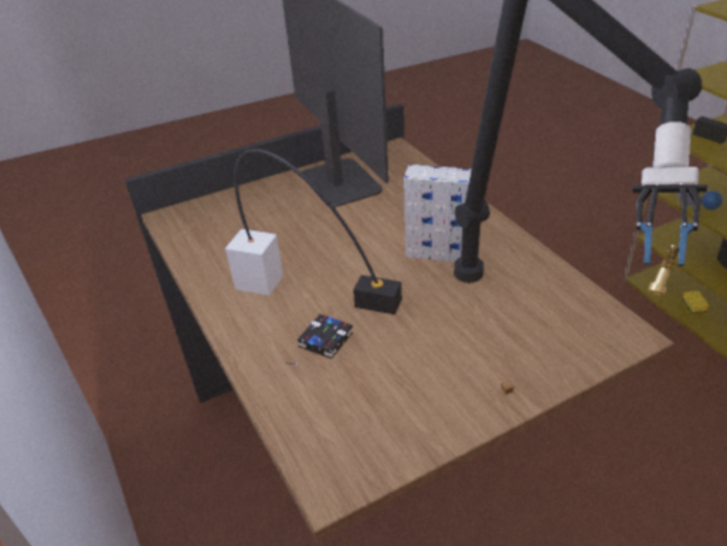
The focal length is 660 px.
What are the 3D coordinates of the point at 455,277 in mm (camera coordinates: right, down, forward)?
(213, 10, 1512)

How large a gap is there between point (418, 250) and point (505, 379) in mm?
429

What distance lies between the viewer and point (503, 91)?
118.7 cm

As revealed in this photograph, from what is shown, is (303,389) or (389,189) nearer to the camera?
(303,389)

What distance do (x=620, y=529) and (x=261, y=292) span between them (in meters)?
1.204

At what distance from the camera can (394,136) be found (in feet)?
6.796

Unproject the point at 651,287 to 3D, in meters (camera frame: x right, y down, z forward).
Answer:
(0.438, 0.021, 0.982)

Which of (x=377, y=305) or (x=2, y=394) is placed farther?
(x=377, y=305)

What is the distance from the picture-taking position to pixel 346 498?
107.8 cm

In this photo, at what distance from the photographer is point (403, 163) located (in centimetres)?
195.4

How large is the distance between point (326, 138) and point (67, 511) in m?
1.105

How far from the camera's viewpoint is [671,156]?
100.5cm

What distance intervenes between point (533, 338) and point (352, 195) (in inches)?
27.33

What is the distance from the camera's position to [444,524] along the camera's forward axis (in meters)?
1.846

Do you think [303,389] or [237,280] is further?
[237,280]

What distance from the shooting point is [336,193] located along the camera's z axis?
182.2cm

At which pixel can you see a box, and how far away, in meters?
(325, 336), 1.353 meters

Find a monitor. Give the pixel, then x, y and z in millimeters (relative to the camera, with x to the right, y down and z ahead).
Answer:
[343, 84], at (-46, -455, 1628)

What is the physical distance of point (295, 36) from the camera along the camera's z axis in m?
1.832
